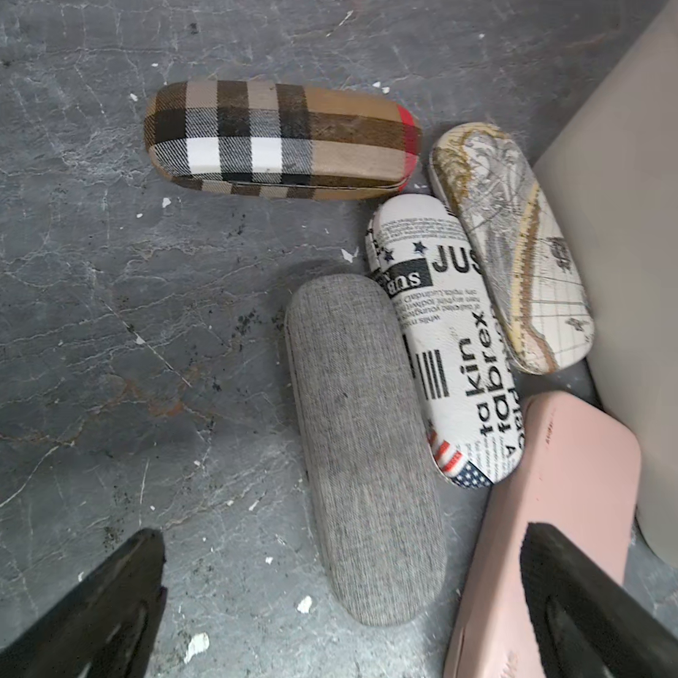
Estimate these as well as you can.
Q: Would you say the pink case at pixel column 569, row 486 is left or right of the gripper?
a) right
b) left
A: a
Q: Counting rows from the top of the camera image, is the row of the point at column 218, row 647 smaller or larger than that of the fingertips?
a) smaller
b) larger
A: b
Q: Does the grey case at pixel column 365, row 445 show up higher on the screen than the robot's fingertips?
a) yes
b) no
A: a
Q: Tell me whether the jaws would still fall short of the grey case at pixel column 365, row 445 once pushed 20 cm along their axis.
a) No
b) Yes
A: a
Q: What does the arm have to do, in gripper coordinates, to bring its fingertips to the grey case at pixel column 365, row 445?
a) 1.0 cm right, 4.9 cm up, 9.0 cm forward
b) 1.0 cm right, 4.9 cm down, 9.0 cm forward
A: b
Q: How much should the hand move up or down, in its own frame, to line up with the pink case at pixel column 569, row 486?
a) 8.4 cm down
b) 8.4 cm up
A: a
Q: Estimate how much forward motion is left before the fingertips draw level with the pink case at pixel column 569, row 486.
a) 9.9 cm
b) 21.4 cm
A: a
